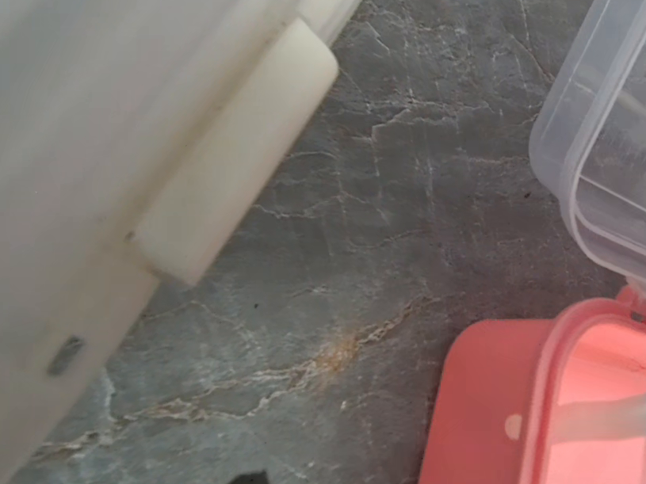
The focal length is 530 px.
**Which one is less deep in the scene, the surface at 82,464 or the surface at 473,249?**
the surface at 82,464

**please estimate depth for the surface at 544,30
Answer in cm.**
~22.5 cm

**Depth of the surface at 445,28 from the viewer? Answer in cm.**
~21.0 cm

**Distance of the surface at 343,444 relative to the surface at 82,464? Answer in cm.**
~7.0 cm

**From where this photo was taken, how far away is the surface at 386,391? Answer in cm.**
~19.4 cm

**Let me know the depth of the surface at 343,444. Answer in cm.**
~18.9 cm

**Distance of the surface at 453,179 from the lens? Answer in cm.**
~20.6 cm

